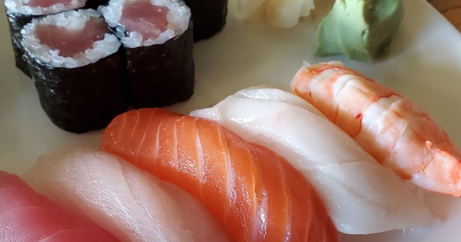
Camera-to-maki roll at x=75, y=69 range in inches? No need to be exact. 9 inches
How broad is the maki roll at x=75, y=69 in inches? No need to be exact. 1 inch
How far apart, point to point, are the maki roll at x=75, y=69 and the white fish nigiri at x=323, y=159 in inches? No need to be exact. 3 inches
